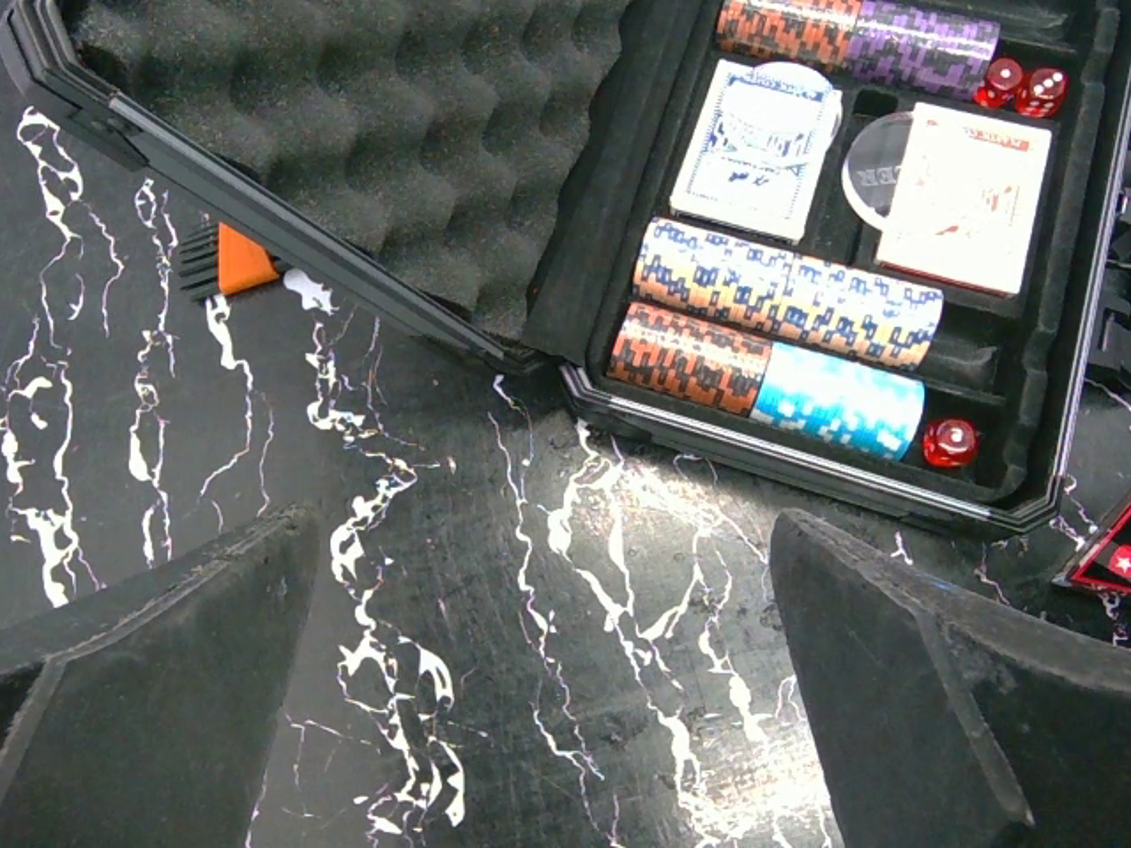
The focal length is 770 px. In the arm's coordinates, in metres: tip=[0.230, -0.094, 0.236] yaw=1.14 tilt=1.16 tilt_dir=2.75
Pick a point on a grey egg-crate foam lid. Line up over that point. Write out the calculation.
Grey egg-crate foam lid: at (393, 106)
Spot straight below the gripper: (584, 596)
Offset right in the picture ≈ -0.066 m
Offset up in the picture ≈ 0.173 m
Picture right, in the arm's axes = (cos(yaw), sin(yaw)) = (cos(1.14), sin(1.14)) = (0.418, 0.909)
Picture up, in the arm's axes = (-sin(yaw), cos(yaw)) = (-0.909, 0.418)
Move = offset right · picture right + offset up · picture up = -0.066 · (0.418, 0.909) + 0.173 · (-0.909, 0.418) = (-0.185, 0.012) m
Target = tip + move = (0.230, -0.094) + (-0.185, 0.012) = (0.045, -0.082) m
Length of the move = √((-0.185)² + 0.012²) = 0.185 m
Lined up before moving (within 0.02 m)? 0.185 ≥ 0.02, so no
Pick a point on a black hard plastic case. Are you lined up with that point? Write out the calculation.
Black hard plastic case: at (1006, 363)
Spot straight below the gripper: (584, 596)
Offset right in the picture ≈ 0.198 m
Offset up in the picture ≈ 0.103 m
Picture right, in the arm's axes = (cos(yaw), sin(yaw)) = (cos(1.14), sin(1.14)) = (0.418, 0.909)
Picture up, in the arm's axes = (-sin(yaw), cos(yaw)) = (-0.909, 0.418)
Move = offset right · picture right + offset up · picture up = 0.198 · (0.418, 0.909) + 0.103 · (-0.909, 0.418) = (-0.011, 0.223) m
Target = tip + move = (0.230, -0.094) + (-0.011, 0.223) = (0.219, 0.129) m
Length of the move = √((-0.011)² + 0.223²) = 0.223 m
Lined up (within 0.02 m)? 0.223 ≥ 0.02, so no
